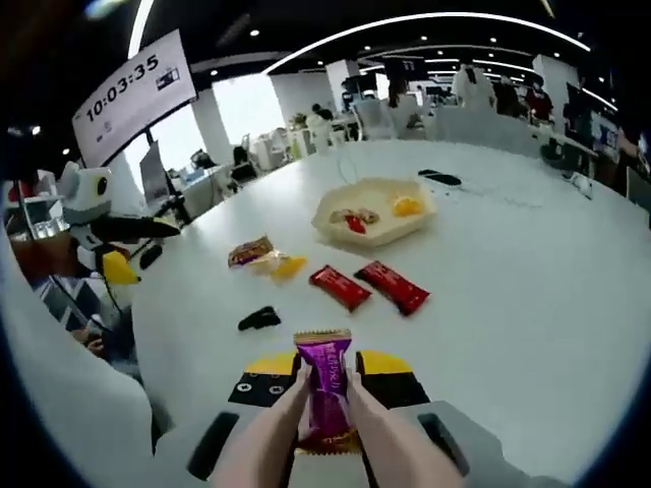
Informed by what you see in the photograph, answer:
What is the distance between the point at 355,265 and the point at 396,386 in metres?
0.221

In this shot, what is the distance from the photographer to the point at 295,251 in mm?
347

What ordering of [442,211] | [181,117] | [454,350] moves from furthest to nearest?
[181,117], [442,211], [454,350]

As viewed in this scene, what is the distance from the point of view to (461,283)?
218mm

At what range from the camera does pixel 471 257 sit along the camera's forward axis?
0.243 m

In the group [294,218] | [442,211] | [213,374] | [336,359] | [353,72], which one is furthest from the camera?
[353,72]

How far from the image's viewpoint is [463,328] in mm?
174

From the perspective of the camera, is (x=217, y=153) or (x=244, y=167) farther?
(x=217, y=153)

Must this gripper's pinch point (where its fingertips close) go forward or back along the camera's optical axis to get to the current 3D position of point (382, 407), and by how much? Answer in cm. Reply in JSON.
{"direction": "back", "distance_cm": 7.2}

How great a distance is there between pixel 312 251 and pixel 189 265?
0.291 metres

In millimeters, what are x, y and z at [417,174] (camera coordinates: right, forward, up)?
(226, 496, 200)

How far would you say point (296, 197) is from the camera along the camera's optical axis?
1.776 ft

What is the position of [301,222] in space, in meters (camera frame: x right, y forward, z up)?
(-0.056, 0.424, 0.059)

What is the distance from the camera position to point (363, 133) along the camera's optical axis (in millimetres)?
2110

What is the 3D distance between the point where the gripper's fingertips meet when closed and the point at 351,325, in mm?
91

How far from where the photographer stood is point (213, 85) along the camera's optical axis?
3.359 m

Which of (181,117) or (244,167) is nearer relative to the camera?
(244,167)

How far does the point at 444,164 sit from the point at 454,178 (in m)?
0.166

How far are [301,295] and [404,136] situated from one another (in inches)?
85.48

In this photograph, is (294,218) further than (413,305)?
Yes

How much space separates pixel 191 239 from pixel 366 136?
84.52 inches

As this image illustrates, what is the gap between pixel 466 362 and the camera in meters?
0.147

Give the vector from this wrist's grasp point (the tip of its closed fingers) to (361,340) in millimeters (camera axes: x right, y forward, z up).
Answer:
(20, 71, -32)

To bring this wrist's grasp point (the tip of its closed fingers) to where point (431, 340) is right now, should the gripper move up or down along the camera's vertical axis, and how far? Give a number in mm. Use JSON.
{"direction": "down", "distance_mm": 29}

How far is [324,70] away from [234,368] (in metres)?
7.731

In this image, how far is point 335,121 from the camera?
3.360m

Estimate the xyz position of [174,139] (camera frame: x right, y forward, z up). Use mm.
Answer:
(-3314, 3236, 2397)
